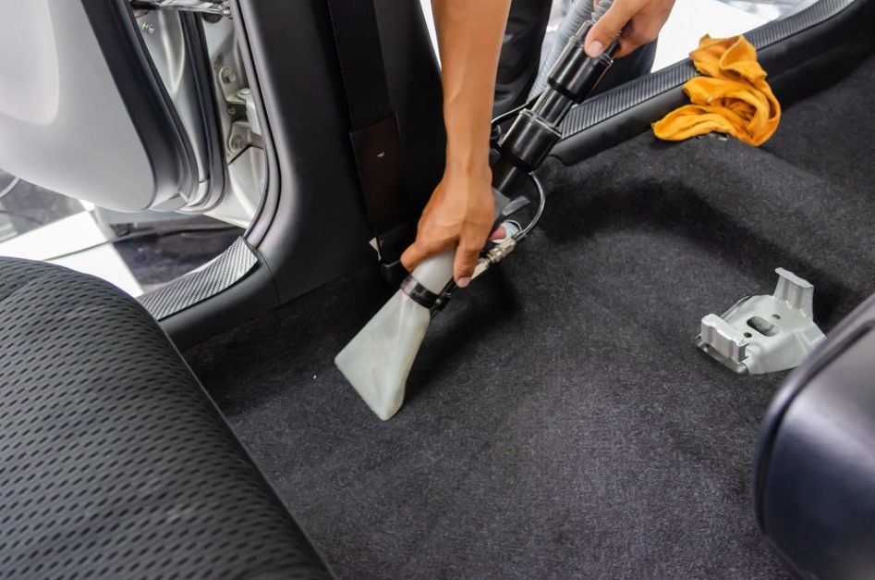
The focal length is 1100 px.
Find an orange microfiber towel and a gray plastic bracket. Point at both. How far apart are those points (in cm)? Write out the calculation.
Orange microfiber towel: at (724, 95), depth ≈ 172.3 cm
Gray plastic bracket: at (764, 329), depth ≈ 149.3 cm
Gap in the image plane ≈ 35.7 cm
Depth gap = 172.3 - 149.3 = 23.0 cm
Distance = √(gap in the image plane² + depth gap²) = √(35.7² + 23.0²) = 42.5 cm
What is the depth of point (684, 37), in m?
2.306
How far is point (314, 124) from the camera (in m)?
1.326
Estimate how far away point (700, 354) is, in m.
1.501
